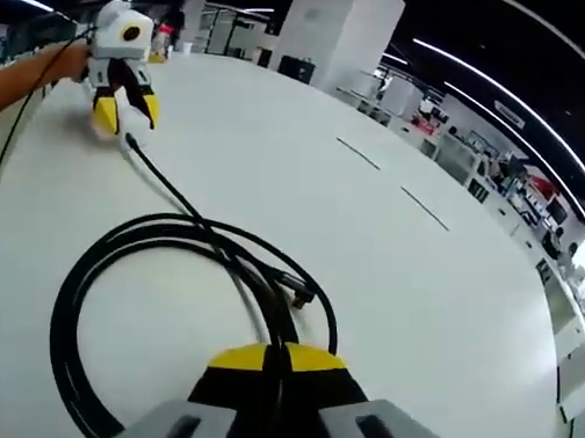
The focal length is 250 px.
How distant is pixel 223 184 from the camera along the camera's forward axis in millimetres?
229

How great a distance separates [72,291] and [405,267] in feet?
0.936

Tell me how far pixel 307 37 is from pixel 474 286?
343.6 cm

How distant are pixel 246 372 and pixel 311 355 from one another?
29 millimetres

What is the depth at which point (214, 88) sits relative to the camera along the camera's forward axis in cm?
53.8

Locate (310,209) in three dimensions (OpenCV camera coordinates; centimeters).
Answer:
(1.8, -1.0, 24.9)

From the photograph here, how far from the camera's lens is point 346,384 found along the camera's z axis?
0.069 m

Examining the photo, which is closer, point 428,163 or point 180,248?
point 180,248

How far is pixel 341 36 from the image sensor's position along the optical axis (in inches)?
92.30

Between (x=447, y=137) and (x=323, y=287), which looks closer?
(x=323, y=287)

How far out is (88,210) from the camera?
5.70 inches

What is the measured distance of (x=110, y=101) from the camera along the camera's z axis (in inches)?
7.52

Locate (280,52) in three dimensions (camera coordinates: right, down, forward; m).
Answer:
(-0.130, -2.418, 2.948)

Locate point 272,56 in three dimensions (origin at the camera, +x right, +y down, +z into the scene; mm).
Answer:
(-255, -2444, 3062)

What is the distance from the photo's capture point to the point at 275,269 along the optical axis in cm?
16.0

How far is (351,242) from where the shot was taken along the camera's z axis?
23.2 cm

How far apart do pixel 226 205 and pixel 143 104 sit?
0.590 feet

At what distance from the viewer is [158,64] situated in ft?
2.355

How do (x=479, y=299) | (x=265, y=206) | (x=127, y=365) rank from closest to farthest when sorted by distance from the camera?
(x=127, y=365) → (x=265, y=206) → (x=479, y=299)

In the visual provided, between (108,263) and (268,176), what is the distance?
18.8 centimetres

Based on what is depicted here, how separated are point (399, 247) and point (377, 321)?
0.117 meters

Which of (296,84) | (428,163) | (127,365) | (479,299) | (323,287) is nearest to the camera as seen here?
(127,365)

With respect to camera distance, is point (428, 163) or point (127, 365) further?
point (428, 163)
